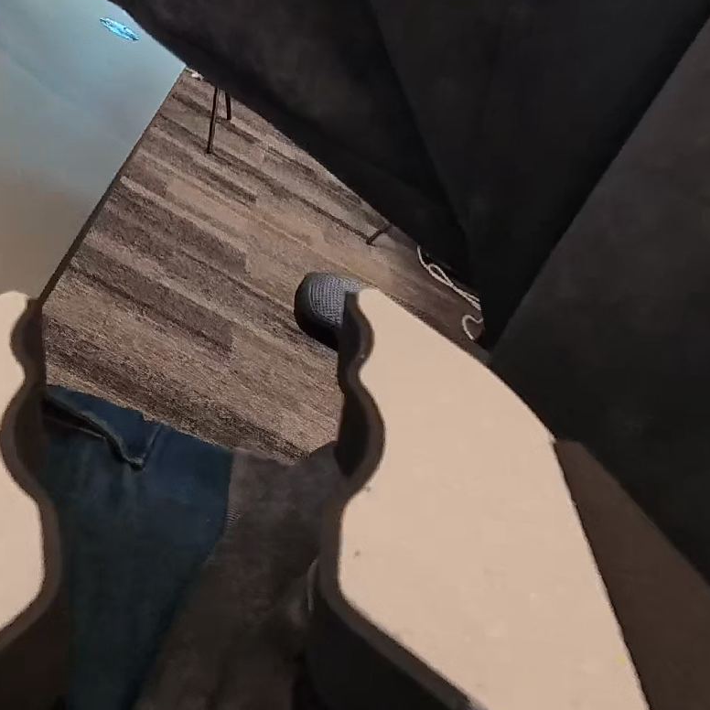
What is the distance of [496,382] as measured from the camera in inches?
4.23

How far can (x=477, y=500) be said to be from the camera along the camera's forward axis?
0.286 feet

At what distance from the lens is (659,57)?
0.29 metres

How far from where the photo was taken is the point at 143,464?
0.35 metres

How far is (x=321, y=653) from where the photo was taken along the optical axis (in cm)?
7.7

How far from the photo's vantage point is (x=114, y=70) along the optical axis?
0.51m

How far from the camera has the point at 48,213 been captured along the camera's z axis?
11.93 inches

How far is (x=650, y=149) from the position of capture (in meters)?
0.24

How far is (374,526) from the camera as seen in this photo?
0.267 ft
